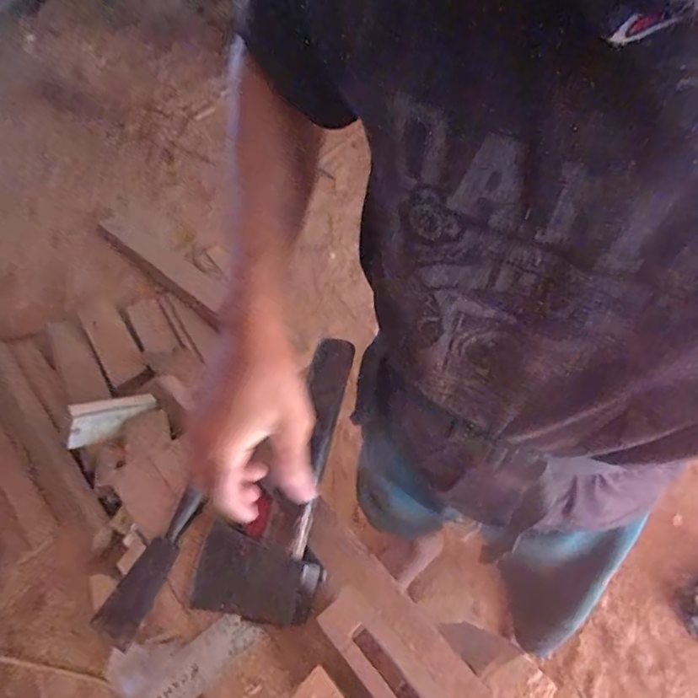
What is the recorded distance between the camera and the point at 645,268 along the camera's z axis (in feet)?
0.661

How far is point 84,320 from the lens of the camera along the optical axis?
1.471m

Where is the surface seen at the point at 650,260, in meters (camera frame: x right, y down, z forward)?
(0.118, -0.034, 0.198)

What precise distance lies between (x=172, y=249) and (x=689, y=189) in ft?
5.310

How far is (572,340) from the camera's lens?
250 millimetres

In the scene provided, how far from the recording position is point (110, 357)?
1.543m

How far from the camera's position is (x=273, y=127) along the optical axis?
1.262ft

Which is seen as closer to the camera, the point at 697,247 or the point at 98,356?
the point at 697,247

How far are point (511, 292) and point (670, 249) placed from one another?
7.5 centimetres

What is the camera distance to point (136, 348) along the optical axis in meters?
1.608

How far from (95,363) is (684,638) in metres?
1.619

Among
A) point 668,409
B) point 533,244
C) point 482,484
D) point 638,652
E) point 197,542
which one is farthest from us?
point 638,652

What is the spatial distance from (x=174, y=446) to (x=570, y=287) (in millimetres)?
1160

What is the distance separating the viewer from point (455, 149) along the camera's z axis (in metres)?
0.215

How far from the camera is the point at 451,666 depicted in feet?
1.386

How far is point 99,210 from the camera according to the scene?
1.518 metres

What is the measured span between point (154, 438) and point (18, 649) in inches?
18.88

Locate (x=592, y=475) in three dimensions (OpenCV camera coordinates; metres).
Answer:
(0.186, 0.097, 0.387)

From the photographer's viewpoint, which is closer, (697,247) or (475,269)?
(697,247)

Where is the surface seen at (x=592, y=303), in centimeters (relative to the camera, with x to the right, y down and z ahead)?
(11.0, -2.1, 22.8)

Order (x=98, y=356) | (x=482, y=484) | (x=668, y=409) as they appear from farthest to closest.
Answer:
1. (x=98, y=356)
2. (x=482, y=484)
3. (x=668, y=409)

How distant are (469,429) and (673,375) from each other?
16.7 cm

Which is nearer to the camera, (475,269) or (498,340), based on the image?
(475,269)
